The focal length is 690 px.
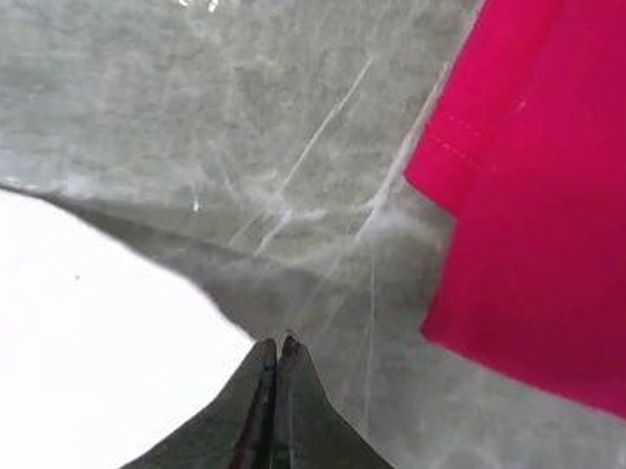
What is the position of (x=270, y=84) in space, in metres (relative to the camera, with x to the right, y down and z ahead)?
(-0.011, -0.039, 0.181)

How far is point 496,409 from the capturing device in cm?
20.3

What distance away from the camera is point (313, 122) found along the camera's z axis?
183 millimetres

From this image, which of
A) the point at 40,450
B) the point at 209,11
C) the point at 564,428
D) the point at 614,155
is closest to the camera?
the point at 614,155

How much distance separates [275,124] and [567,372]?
9.8 centimetres

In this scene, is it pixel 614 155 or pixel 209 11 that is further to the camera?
pixel 209 11

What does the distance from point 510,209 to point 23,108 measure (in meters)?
0.133

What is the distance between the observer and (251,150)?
0.187m

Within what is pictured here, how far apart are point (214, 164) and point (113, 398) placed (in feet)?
0.276

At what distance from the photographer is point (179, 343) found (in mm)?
206

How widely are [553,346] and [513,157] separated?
1.90 inches

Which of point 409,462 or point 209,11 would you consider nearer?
point 209,11

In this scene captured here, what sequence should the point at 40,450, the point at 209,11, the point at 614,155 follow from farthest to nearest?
the point at 40,450 > the point at 209,11 > the point at 614,155

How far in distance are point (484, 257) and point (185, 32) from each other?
0.095 metres

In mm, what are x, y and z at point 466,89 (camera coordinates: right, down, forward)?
(36, -33, 161)

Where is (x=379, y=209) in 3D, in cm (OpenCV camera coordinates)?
(1.8, -0.7, 18.8)

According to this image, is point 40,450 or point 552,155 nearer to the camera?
point 552,155

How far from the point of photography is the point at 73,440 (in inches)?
8.69

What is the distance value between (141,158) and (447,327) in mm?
95

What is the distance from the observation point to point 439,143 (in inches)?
6.56

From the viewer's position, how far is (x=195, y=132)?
0.187 m

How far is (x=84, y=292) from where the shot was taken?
0.670 ft

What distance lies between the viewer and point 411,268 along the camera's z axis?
0.192m
